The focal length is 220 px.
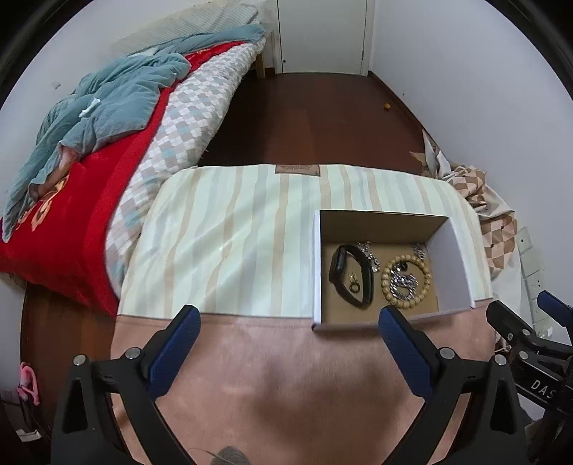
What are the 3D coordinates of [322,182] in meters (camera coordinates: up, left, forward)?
(0.095, -0.055, 0.335)

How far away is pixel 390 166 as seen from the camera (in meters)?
0.99

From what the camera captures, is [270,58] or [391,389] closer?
[391,389]

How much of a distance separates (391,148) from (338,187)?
1002 millimetres

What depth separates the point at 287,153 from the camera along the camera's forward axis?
1.04 m

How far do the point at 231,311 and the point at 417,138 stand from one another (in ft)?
4.77

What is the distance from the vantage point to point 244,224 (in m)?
0.30

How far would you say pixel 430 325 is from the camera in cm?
22.5

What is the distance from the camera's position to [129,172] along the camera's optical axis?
1.083ft

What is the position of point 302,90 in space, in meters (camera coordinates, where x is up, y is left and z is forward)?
(1.196, -0.112, 1.428)

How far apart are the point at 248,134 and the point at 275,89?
71.2cm

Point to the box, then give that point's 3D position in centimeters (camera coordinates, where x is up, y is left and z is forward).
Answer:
(449,258), at (-1.9, -20.2, 21.9)

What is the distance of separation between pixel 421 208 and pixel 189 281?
36.5cm

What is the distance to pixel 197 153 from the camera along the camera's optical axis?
451mm

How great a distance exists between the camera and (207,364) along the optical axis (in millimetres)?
217

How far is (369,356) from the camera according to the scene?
217 millimetres

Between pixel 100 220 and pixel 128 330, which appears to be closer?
pixel 128 330

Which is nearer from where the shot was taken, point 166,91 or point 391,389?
point 391,389
